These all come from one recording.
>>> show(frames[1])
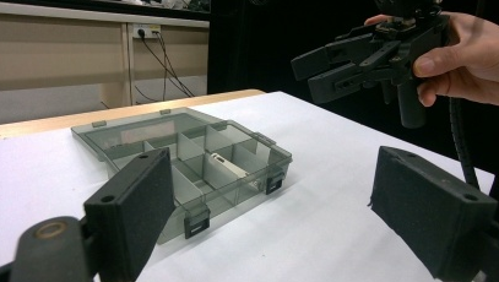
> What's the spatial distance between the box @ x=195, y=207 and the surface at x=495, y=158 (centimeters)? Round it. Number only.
79
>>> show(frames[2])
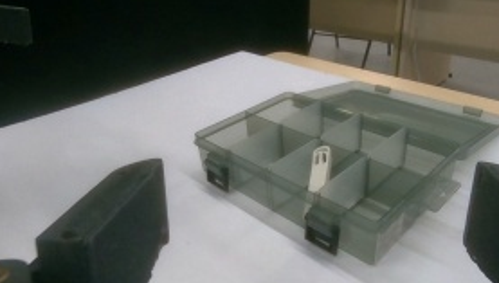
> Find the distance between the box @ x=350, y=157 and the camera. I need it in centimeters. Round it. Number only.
31
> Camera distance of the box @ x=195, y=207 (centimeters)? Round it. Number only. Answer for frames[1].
25
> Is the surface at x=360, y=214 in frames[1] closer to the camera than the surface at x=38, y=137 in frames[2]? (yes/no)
yes
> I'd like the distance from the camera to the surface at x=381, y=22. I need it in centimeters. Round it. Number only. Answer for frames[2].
174
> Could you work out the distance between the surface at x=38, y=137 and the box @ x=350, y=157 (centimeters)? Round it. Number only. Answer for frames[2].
37
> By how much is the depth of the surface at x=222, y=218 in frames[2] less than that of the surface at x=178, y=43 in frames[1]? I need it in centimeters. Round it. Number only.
114
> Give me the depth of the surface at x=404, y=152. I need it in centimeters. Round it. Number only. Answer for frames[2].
35
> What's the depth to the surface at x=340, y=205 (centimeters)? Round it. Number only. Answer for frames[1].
34
